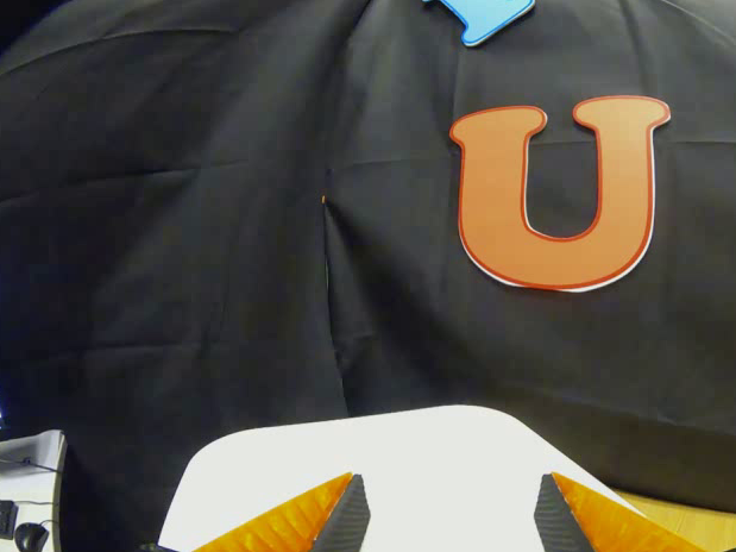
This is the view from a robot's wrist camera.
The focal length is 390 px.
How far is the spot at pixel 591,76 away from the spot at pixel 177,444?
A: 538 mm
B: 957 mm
B: 957 mm

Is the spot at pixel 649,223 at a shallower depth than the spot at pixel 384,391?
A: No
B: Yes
B: Yes

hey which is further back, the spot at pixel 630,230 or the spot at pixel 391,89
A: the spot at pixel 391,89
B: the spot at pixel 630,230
A: the spot at pixel 391,89

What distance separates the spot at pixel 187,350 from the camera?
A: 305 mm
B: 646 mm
B: 646 mm

